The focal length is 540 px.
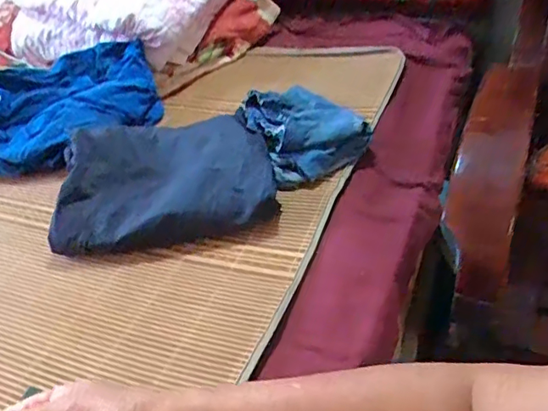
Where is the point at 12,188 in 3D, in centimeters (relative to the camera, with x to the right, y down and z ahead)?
(-40.5, -2.7, 83.1)

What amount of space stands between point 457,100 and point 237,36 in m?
0.430

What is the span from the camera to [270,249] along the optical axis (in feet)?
2.142

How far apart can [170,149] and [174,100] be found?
221 mm

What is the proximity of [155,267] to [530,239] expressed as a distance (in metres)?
0.578

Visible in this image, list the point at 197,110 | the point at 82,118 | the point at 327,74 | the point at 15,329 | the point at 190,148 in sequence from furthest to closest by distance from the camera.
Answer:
the point at 327,74 → the point at 197,110 → the point at 82,118 → the point at 190,148 → the point at 15,329

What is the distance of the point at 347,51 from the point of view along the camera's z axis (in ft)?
3.163

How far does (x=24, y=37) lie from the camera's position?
1.094m

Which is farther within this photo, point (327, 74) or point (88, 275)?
point (327, 74)

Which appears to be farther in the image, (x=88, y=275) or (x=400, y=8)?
(x=400, y=8)

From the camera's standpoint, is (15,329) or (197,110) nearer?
(15,329)

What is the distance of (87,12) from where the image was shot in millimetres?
1027

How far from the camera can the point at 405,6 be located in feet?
3.172

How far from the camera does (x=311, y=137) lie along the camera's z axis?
72.0 centimetres

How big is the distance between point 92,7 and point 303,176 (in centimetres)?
60.9

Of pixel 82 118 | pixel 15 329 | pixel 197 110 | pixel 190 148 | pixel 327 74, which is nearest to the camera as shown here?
pixel 15 329

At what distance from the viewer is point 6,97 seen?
0.914 m

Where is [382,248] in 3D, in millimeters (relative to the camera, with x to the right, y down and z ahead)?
(133, 53, 659)

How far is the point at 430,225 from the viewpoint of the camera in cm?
70.9

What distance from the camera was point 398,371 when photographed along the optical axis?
39.6 cm

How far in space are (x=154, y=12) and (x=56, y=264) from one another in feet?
1.720

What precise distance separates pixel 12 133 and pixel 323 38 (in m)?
0.603

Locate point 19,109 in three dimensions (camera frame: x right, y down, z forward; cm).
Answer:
(-43.6, -16.5, 92.3)
